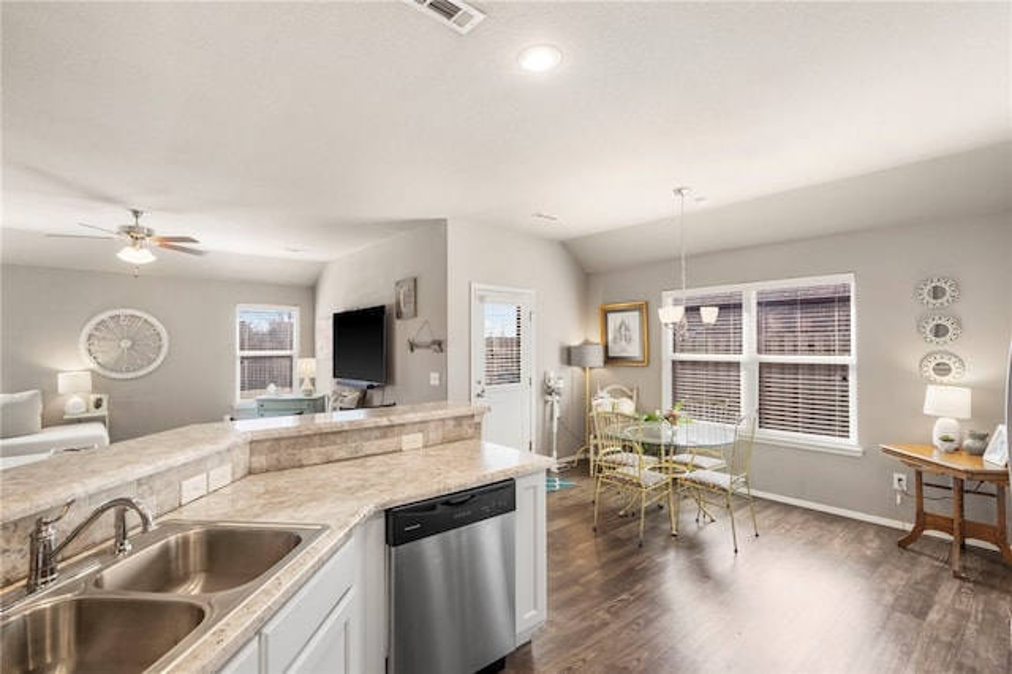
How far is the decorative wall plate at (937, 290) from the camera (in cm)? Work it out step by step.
Edges: (915, 292), (959, 292)
True size ~ 33.8 cm
Apparent size = 959 - 915 = 44 px
Focal length ~ 470 px
Distance from the camera = focal length * true size / apparent size = 470 * 33.8 / 44 = 361.0 cm
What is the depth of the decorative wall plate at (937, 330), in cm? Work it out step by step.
Edges: (917, 330), (961, 330)
True size ~ 33.4 cm
Apparent size = 961 - 917 = 44 px
Distance from the camera = focal length * true size / apparent size = 470 * 33.4 / 44 = 356.8 cm
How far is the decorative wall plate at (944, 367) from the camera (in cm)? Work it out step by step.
Edges: (918, 367), (965, 367)
True size ~ 35.2 cm
Apparent size = 965 - 918 = 47 px
Distance from the camera = focal length * true size / apparent size = 470 * 35.2 / 47 = 352.0 cm
